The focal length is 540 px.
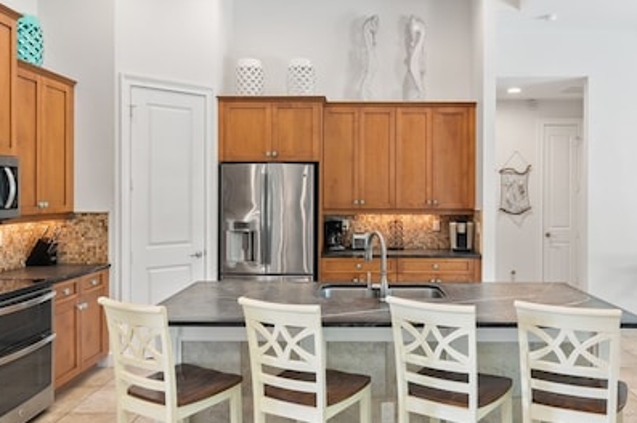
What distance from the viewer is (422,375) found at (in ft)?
7.92

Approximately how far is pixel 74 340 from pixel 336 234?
257 cm

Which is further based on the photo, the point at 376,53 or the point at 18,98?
the point at 376,53

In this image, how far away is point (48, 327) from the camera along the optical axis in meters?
3.71

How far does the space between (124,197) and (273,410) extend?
9.41ft

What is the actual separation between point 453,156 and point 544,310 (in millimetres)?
3392

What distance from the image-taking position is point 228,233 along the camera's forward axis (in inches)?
205

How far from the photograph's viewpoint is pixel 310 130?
524cm

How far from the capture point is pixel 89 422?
12.0ft

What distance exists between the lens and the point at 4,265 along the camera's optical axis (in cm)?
423

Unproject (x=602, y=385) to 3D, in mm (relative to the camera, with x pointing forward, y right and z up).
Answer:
(2522, 1363, -832)

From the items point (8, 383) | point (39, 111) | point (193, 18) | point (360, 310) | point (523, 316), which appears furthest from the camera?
point (193, 18)

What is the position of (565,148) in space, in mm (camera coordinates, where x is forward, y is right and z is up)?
(7084, 3362, 863)

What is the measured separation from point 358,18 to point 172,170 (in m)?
2.54

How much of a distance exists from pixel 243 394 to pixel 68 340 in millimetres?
1878

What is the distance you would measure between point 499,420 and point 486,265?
250 centimetres

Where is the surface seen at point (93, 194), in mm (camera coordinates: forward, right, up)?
(4697, -1895, 149)

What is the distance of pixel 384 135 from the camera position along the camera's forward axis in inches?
212

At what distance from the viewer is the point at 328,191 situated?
5.41 m

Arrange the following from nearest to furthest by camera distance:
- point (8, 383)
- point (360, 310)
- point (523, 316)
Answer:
1. point (523, 316)
2. point (360, 310)
3. point (8, 383)

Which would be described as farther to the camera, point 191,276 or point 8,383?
point 191,276

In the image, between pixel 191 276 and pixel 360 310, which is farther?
pixel 191 276

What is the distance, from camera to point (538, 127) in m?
7.11
